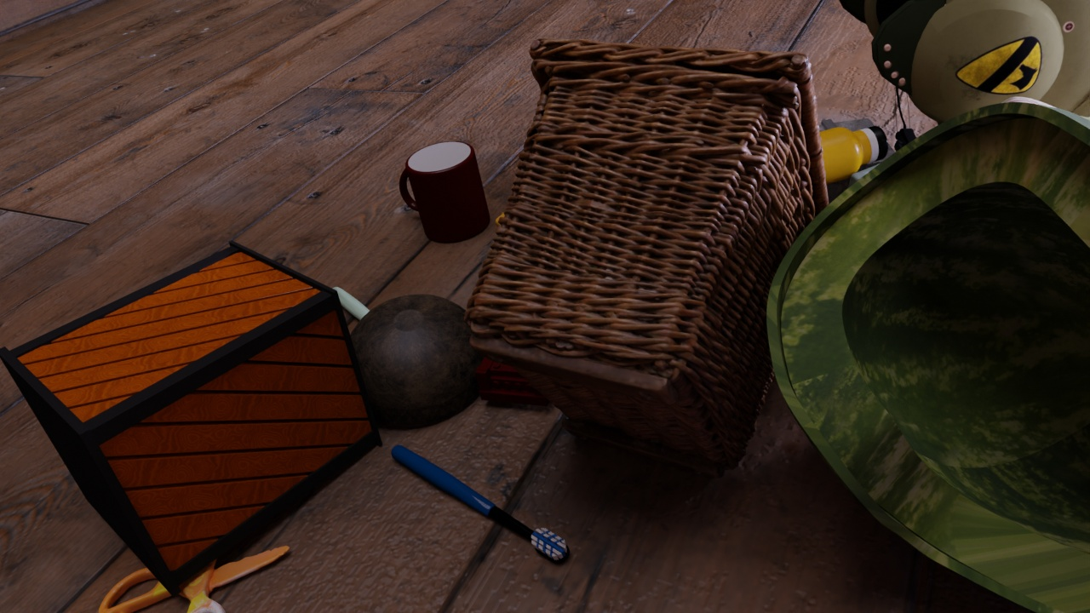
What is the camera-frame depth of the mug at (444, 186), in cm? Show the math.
Opposite edges: (431, 144), (455, 242)
Actual size parallel to the image plane ≈ 10.8 cm
Size in pixels = √((455 − 431)² + (242 − 144)²) = 101 px
Focal length ≈ 780 px
Depth = focal length × actual size ÷ size in pixels = 780 × 10.8 ÷ 101 = 83.4 cm
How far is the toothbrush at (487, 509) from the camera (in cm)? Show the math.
Opposite edges: (395, 445), (568, 557)
Actual size parallel to the image plane ≈ 14.1 cm
Size in pixels = √((568 − 395)² + (557 − 445)²) = 206 px
Depth = focal length × actual size ÷ size in pixels = 780 × 14.1 ÷ 206 = 53.4 cm
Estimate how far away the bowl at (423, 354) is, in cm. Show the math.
Opposite edges: (415, 294), (415, 428)
Actual size parallel to the image plane ≈ 10.8 cm
Size in pixels = 428 − 294 = 134 px
Depth = focal length × actual size ÷ size in pixels = 780 × 10.8 ÷ 134 = 62.9 cm
